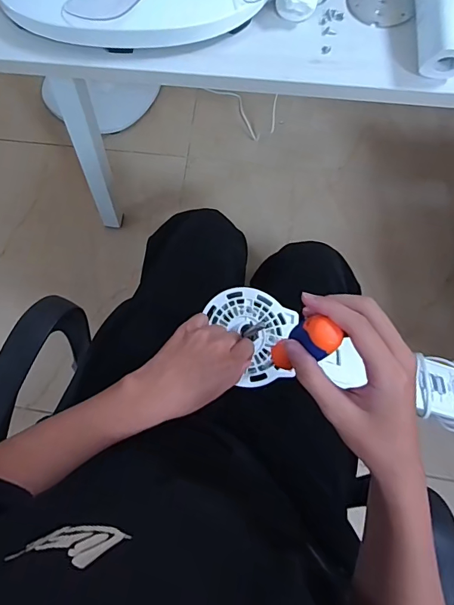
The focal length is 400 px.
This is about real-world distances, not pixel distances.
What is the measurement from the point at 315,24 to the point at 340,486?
0.578 metres

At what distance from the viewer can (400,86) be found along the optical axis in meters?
0.461

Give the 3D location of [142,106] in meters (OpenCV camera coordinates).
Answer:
(-0.290, -0.685, 1.231)

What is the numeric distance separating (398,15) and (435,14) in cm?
6.5

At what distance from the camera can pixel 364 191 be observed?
1.249 metres

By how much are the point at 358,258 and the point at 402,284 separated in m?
0.127

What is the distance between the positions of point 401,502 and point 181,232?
1.484ft

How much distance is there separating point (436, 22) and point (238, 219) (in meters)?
0.784

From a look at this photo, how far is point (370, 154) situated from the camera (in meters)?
1.280

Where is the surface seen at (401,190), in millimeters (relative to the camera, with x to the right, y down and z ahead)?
(521, -379, 1274)

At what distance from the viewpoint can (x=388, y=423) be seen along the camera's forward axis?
33.7 centimetres

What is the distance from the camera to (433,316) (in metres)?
1.164

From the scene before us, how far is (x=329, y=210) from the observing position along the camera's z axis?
1221 mm

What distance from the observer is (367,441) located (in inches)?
13.46

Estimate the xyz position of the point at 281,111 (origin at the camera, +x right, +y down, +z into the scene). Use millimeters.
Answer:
(159, -608, 1169)

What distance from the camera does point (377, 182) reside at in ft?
4.159

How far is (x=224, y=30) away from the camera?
0.437m
